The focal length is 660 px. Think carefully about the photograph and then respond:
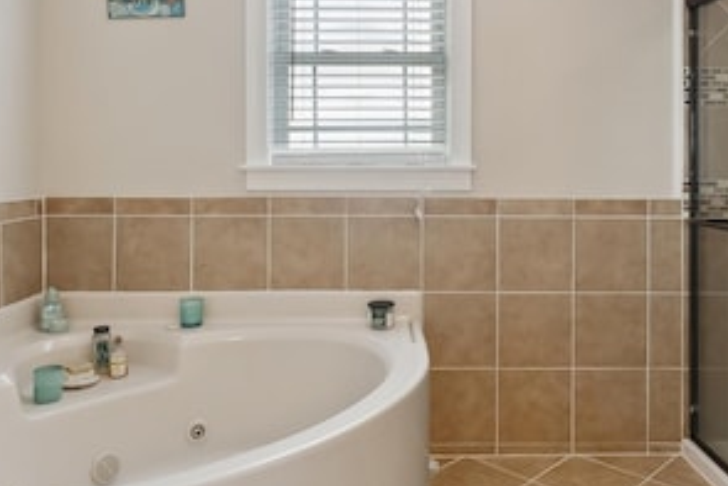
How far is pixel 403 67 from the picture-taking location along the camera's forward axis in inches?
99.7

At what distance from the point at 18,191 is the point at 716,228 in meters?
2.51

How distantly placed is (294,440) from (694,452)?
176 cm

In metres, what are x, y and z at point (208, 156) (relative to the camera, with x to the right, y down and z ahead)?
(-0.58, -0.34, 2.55)

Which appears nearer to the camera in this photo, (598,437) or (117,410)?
(117,410)

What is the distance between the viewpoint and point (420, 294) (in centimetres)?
258

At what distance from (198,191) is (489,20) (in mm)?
1293

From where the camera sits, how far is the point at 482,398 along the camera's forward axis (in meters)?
2.64

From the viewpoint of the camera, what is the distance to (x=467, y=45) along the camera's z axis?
2.45 metres

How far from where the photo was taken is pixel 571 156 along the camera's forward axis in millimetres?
2508

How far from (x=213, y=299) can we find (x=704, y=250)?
186 cm

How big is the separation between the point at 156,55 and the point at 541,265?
5.50ft

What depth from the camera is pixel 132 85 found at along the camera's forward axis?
2530 millimetres

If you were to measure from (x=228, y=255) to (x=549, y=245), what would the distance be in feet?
4.02

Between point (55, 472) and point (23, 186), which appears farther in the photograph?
point (23, 186)

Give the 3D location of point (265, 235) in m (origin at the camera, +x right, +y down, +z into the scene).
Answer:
(-0.37, -0.04, 2.57)

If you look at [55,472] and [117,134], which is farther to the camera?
[117,134]

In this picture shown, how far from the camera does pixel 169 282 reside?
2.60 metres

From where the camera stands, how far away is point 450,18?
8.06 ft

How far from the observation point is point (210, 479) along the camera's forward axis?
1361 mm

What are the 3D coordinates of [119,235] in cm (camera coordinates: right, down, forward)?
(-91, -5, 259)
